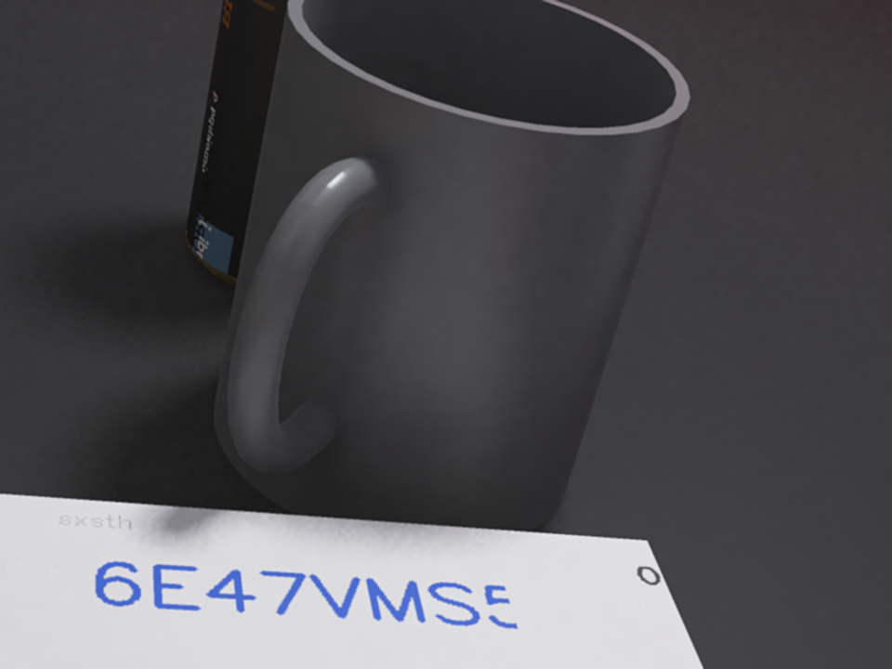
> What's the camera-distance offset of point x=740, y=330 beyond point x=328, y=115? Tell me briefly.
About 6.7 inches.
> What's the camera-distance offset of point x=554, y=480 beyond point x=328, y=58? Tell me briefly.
About 2.1 inches.
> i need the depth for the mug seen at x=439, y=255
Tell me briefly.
13.2 inches from the camera.
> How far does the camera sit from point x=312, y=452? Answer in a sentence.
It's 13.9 inches away.
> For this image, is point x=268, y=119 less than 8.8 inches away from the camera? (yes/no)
No
